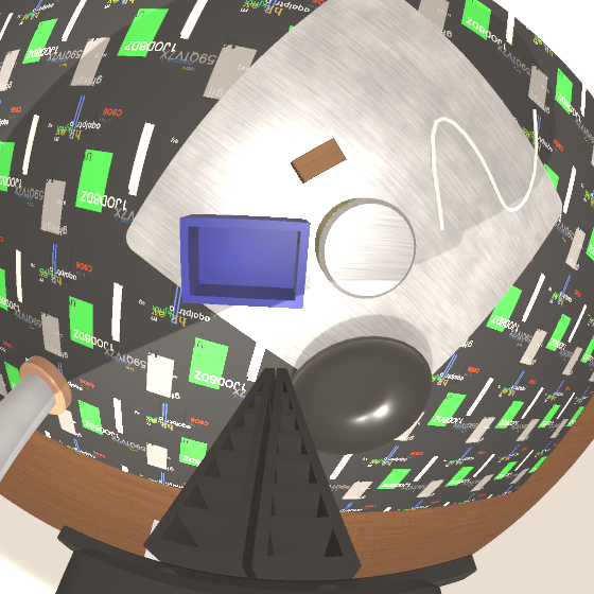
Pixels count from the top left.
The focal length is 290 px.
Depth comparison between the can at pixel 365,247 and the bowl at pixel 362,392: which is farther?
bowl
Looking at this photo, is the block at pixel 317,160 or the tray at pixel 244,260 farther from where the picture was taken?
tray
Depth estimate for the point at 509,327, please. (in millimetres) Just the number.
310
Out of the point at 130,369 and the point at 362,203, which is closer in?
point at 362,203
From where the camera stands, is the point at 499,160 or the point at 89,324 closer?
point at 499,160
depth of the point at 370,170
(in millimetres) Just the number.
238
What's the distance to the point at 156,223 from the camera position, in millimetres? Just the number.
242
